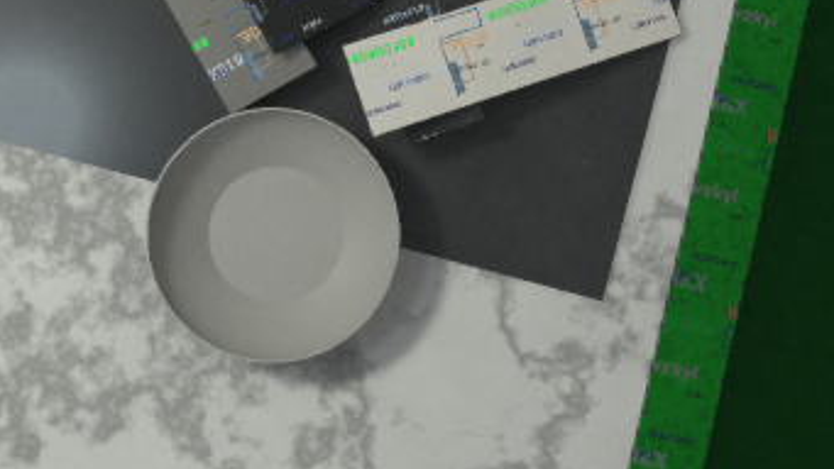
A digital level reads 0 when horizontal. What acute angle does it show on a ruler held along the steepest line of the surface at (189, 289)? 41 deg
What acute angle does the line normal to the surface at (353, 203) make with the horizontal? 58 deg
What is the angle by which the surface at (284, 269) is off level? 0 deg
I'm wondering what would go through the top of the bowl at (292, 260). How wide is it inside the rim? 6.1 inches
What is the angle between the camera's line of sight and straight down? 1 deg
